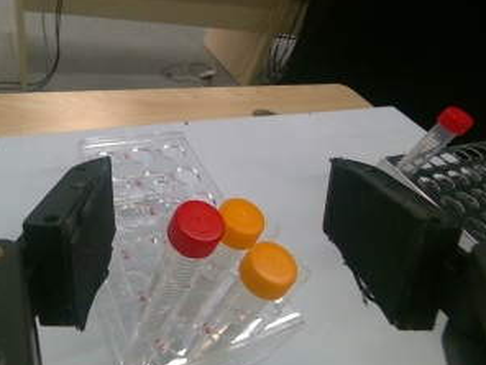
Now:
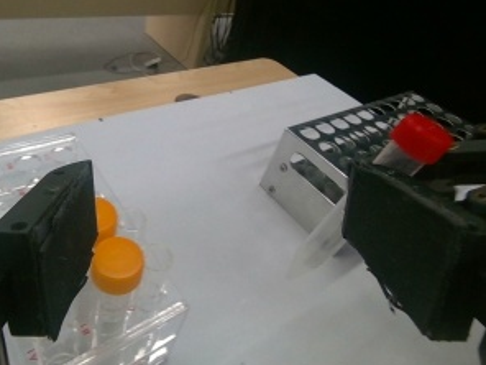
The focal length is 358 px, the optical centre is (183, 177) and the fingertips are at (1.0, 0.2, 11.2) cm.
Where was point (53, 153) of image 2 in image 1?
[163, 149]
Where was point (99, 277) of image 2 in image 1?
[253, 278]
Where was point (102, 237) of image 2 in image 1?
[251, 240]
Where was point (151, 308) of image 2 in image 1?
[264, 319]
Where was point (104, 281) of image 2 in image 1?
[256, 284]
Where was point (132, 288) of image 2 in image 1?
[281, 295]
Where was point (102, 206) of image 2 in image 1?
[246, 209]
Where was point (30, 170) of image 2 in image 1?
[143, 162]
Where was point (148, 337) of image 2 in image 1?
[255, 350]
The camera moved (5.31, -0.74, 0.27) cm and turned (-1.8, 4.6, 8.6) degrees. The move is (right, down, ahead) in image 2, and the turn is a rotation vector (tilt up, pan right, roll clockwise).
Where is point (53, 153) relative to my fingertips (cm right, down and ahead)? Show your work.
In image 1: (163, 149)
Lens distortion: small
Without the rotation = (163, 149) rotated by (1.8, -4.6, -8.6) degrees = (129, 143)
Shift in x = 129 - 53 = 76 px
Pixels from centre = 129 - 183 = -54 px
Depth = (focal length * move right - pixels from centre * move ahead) / shift = (358 * 5.31 - (-54) * 0.27) / 76 = (1900.98 - (-14.58)) / 76 = 1915.56 / 76 = 25.2 cm
Right of the camera = (x - centre x) * depth / focal length = (53 - 183) * 25.2 / 358 = -9.2 cm
Down from the camera = (y - centre y) * depth / focal length = (153 - 177) * 25.2 / 358 = -1.7 cm
From the fingertips = (right, down, depth) - fingertips = (-9.2, -1.7, 25.2) - (1.0, 0.2, 11.2) = (-10.2, -1.9, 14.0) cm
Would the fingertips close on that exact spot? no
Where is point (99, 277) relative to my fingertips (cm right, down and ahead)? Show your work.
In image 1: (253, 278)
Lens distortion: small
Without the rotation = (253, 278) rotated by (1.8, -4.6, -8.6) degrees = (236, 256)
Shift in x = 236 - 99 = 137 px
Pixels from centre = 236 - 183 = 53 px
Depth = (focal length * move right - pixels from centre * move ahead) / shift = (358 * 5.31 - 53 * 0.27) / 137 = (1900.98 - 14.31) / 137 = 1886.67 / 137 = 13.8 cm
Right of the camera = (x - centre x) * depth / focal length = (99 - 183) * 13.8 / 358 = -3.2 cm
Down from the camera = (y - centre y) * depth / focal length = (277 - 177) * 13.8 / 358 = 3.9 cm
From the fingertips = (right, down, depth) - fingertips = (-3.2, 3.9, 13.8) - (1.0, 0.2, 11.2) = (-4.2, 3.7, 2.6) cm
Would the fingertips close on that exact spot? no
